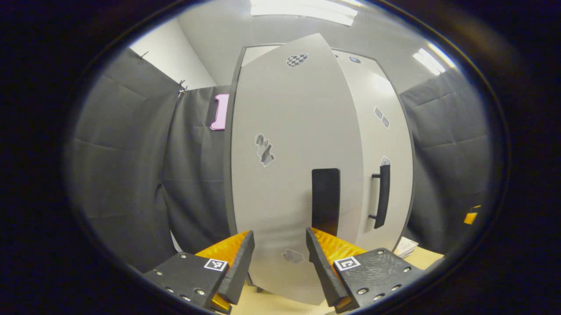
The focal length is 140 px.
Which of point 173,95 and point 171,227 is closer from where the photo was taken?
point 171,227

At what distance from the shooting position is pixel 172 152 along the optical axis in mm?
733

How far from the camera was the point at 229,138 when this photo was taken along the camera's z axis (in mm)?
308

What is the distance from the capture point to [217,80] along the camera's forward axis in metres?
2.125

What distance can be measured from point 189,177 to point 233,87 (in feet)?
2.288

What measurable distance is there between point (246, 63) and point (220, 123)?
2.006ft

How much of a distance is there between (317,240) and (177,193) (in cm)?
91.5

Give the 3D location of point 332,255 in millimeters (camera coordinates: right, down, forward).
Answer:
(41, 84, 79)

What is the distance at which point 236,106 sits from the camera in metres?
0.317

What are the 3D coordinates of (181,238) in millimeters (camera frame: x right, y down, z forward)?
(-675, 606, 633)

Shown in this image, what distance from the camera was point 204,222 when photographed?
2.328ft

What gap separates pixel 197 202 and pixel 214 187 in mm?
167

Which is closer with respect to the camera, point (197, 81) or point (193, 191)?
point (193, 191)

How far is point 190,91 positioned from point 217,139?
24.14 inches

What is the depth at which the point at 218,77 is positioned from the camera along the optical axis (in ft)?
6.700

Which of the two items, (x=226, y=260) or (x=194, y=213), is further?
(x=194, y=213)

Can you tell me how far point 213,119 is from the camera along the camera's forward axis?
85.5cm

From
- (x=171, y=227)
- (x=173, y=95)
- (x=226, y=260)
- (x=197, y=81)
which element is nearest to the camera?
(x=226, y=260)

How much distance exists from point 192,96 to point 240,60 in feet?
2.665

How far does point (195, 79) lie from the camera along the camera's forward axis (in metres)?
1.462

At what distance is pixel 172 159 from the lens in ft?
2.370

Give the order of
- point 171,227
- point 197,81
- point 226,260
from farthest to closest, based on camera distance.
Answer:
point 197,81, point 171,227, point 226,260

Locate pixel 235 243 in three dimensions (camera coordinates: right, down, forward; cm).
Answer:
(-4.4, 9.1, 10.8)
